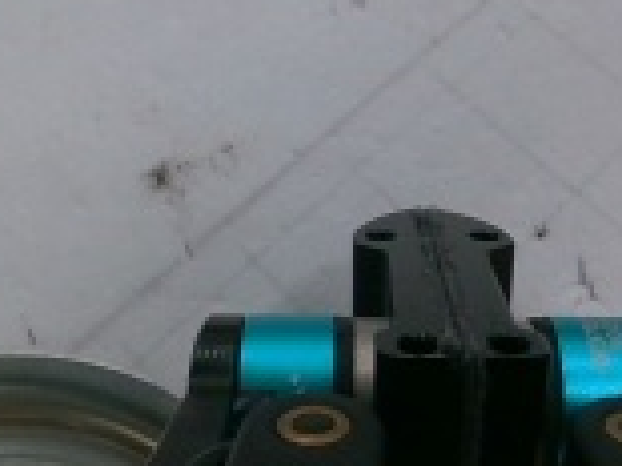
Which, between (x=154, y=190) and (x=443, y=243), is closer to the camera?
(x=443, y=243)

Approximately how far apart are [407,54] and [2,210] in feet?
0.206

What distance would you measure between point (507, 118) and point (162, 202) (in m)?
0.051

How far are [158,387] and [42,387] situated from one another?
22mm

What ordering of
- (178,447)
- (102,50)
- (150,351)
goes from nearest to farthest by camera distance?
(178,447) < (150,351) < (102,50)

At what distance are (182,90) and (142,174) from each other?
0.015m

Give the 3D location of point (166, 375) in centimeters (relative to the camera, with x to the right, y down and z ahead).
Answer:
(-1.8, 1.8, 11.0)

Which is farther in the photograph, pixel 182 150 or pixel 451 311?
pixel 182 150

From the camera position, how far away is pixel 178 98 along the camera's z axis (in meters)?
0.128

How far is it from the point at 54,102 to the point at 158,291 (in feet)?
0.112

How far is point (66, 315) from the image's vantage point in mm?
114

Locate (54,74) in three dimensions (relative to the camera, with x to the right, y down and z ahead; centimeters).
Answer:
(-3.8, -2.3, 13.0)

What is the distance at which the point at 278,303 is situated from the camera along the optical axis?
4.51 inches

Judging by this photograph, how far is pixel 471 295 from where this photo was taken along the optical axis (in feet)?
0.264

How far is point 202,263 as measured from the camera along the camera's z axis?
0.117 meters

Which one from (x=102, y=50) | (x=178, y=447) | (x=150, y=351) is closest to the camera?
(x=178, y=447)

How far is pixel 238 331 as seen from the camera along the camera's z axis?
0.081m

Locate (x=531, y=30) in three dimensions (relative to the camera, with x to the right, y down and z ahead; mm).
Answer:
(34, -31, 135)

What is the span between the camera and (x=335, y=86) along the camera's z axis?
5.10 inches

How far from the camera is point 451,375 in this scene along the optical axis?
7.2 centimetres

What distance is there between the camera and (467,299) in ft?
0.263

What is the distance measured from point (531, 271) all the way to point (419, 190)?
0.019 m

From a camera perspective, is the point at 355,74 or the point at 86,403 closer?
the point at 86,403
